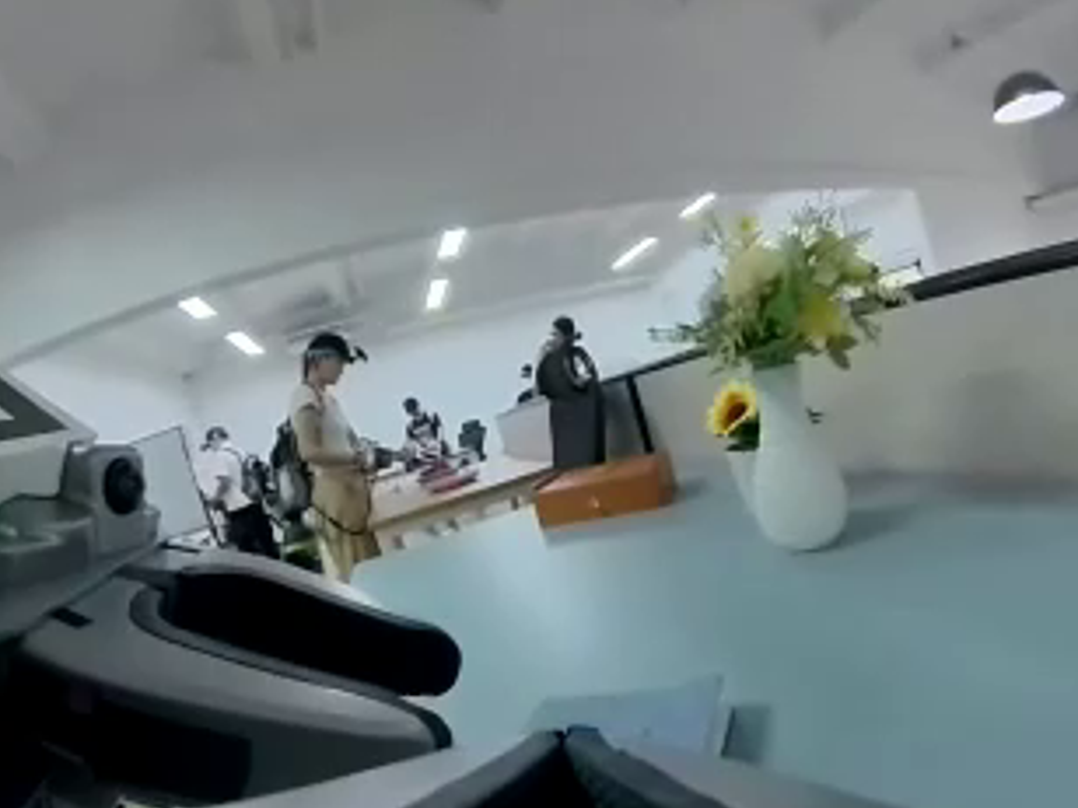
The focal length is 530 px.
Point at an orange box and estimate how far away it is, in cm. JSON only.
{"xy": [638, 484], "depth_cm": 89.7}
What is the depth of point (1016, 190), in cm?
362.9
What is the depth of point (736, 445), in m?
0.69
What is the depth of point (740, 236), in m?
0.47
